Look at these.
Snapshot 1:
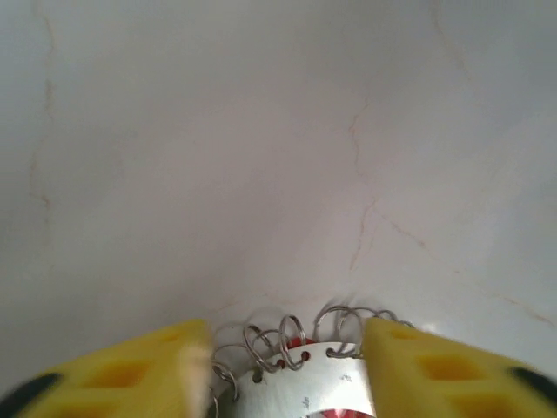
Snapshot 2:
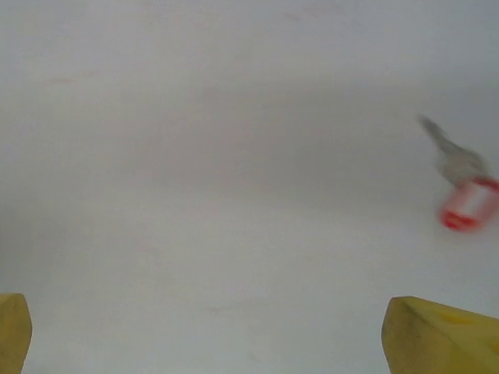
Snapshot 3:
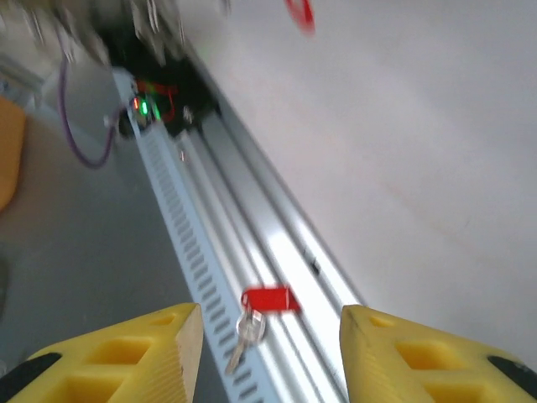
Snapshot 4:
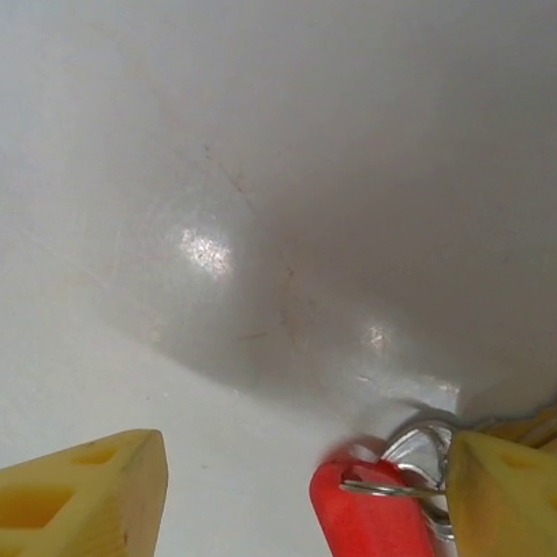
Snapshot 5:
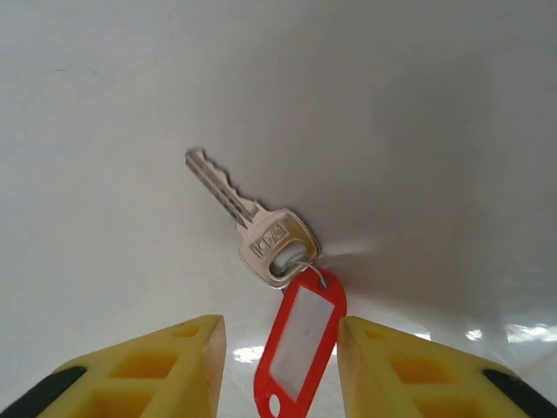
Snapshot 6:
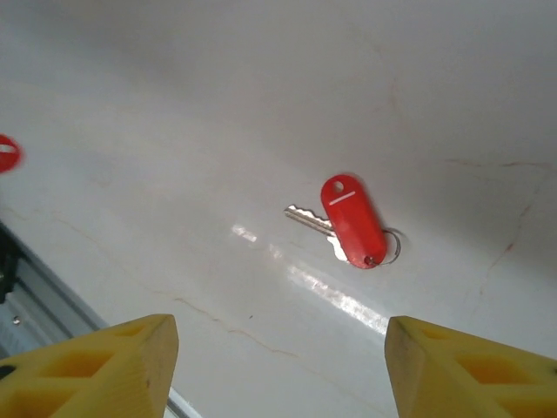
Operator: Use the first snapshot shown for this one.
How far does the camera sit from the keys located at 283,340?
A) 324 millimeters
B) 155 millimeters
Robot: B)
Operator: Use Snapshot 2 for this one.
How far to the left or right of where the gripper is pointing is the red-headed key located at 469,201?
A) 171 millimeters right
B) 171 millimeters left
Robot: A)
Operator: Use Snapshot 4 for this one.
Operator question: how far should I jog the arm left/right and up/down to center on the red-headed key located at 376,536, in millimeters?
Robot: 13 millimeters right and 20 millimeters down
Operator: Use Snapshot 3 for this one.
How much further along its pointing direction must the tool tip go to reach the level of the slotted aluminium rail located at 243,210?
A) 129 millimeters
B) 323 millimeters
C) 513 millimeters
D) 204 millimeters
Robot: D)
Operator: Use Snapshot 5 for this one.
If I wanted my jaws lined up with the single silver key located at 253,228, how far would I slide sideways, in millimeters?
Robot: 9 millimeters left
